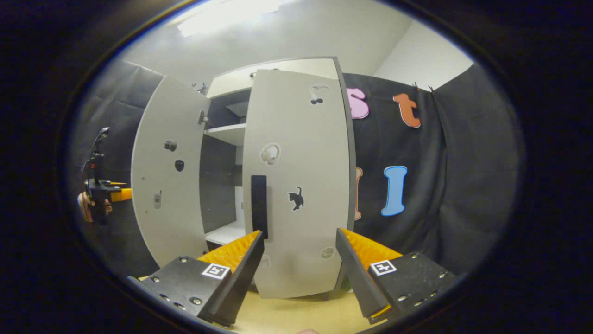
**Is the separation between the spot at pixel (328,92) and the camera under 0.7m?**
yes

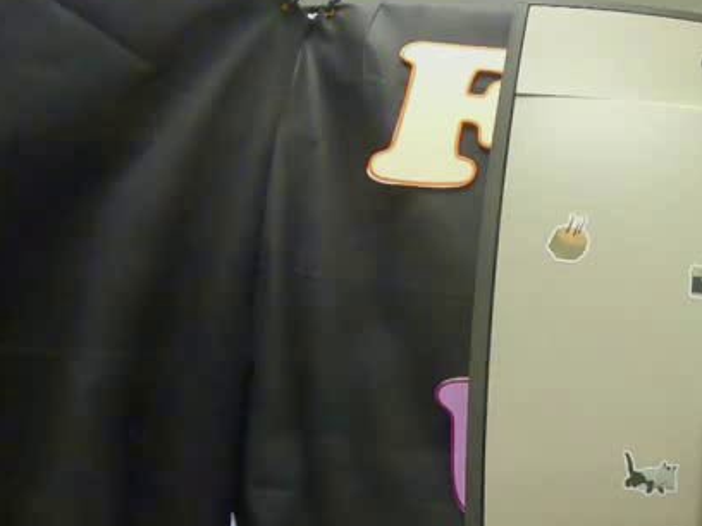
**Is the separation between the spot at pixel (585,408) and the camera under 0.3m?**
no

